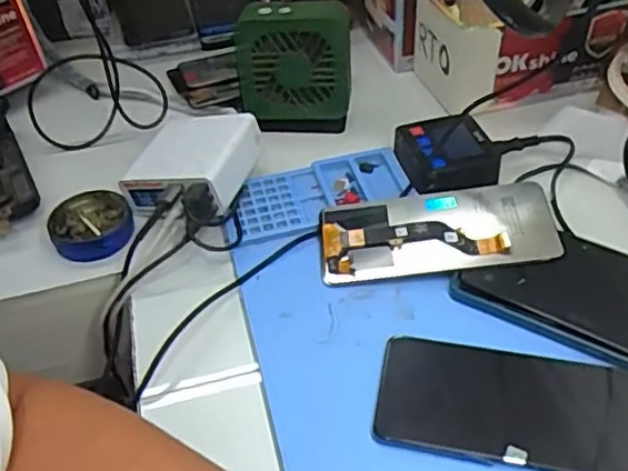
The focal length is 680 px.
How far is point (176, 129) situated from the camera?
0.560 m

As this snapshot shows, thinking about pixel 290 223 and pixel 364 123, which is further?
pixel 364 123

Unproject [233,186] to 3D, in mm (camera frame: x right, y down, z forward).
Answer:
(-61, -38, 514)

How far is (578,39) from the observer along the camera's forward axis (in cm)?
59.1

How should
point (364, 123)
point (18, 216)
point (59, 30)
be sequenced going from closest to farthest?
point (18, 216) → point (364, 123) → point (59, 30)

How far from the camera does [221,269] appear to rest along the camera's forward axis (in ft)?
1.614

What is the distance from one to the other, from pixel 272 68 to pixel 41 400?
32.6 cm

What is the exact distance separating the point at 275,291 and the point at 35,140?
29.4 cm

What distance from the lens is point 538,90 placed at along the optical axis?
617 millimetres

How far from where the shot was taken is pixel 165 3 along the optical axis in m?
0.735

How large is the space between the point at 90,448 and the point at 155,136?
0.300 meters

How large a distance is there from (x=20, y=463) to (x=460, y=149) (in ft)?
1.201

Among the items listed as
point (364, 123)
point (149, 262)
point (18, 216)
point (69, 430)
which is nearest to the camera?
point (69, 430)

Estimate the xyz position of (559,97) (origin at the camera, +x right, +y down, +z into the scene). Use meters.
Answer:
(0.231, -0.130, 0.628)

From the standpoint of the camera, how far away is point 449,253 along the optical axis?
46.8cm

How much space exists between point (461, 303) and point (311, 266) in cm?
10.5

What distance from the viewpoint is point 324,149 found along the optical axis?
0.612 m

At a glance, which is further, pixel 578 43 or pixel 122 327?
pixel 578 43

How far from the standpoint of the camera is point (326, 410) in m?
0.398

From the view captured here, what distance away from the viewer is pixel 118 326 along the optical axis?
48.7 cm

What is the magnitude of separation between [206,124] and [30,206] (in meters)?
0.153

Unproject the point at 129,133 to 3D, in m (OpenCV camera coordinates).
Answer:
(-0.167, -0.092, 0.607)

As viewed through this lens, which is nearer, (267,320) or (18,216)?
(267,320)
